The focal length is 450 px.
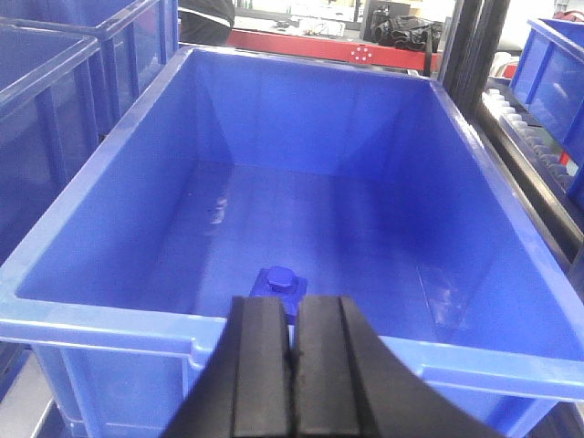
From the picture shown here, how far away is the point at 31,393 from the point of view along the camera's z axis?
35.6 cm

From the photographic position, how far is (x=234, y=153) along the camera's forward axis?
0.692 metres

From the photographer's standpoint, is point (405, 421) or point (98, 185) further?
point (98, 185)

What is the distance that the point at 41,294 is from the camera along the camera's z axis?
0.276m

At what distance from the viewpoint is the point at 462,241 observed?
1.463 ft

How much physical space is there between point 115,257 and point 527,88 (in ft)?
3.273

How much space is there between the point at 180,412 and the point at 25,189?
489 millimetres

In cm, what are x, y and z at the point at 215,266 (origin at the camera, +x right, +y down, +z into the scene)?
(-8.5, 7.1, 50.8)

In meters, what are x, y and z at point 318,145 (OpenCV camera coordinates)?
(0.041, -0.088, 0.685)

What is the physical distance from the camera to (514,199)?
1.281ft

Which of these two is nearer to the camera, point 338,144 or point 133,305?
point 133,305

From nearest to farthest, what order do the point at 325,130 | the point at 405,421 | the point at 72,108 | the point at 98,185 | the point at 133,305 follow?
1. the point at 405,421
2. the point at 98,185
3. the point at 133,305
4. the point at 72,108
5. the point at 325,130

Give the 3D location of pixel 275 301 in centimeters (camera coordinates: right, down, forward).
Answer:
(-0.4, 2.3, 10.6)

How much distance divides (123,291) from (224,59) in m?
0.354

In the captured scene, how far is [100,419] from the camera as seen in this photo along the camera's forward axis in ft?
1.026

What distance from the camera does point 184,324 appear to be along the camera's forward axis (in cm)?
24.4

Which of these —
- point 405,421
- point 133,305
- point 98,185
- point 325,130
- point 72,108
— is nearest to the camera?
point 405,421

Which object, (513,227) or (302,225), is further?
(302,225)

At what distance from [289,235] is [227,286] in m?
0.119

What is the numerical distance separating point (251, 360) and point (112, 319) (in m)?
0.180

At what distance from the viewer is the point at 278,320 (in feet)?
0.324

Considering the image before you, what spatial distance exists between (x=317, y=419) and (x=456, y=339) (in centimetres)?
39.5

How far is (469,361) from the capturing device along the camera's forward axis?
245 millimetres
